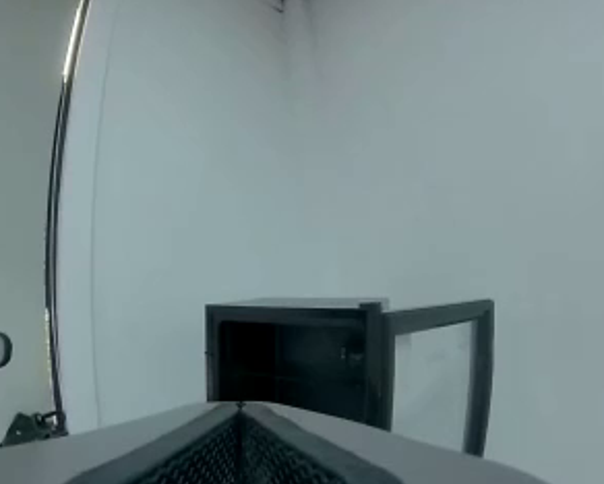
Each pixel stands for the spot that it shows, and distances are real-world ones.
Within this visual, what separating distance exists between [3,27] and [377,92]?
1.539 meters

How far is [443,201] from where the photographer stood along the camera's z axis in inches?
42.76

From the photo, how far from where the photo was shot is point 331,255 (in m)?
1.360

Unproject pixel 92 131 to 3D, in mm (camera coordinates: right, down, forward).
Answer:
(-654, -366, 824)

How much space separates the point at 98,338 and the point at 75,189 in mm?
463

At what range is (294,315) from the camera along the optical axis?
2.003 feet

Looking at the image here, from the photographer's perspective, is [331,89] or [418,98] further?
[331,89]

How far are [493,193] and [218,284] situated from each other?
0.995m

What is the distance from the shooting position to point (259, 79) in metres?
1.385

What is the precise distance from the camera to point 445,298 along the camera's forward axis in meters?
1.067

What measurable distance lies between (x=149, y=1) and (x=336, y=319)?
1.397 meters

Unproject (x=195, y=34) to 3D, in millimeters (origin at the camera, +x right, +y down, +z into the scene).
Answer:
(-425, -908, 1157)

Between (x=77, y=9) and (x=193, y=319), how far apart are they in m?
1.410

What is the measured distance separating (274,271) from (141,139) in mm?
736

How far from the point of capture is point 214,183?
1143 millimetres

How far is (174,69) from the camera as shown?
3.512 feet

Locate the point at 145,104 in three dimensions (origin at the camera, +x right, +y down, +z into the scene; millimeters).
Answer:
(-539, -501, 971)

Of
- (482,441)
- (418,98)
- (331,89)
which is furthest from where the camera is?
(331,89)

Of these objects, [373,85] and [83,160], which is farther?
[373,85]

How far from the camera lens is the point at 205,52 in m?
1.183

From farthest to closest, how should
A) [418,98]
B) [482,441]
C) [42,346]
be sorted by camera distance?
[418,98] > [42,346] > [482,441]

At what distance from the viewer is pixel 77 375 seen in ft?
2.338
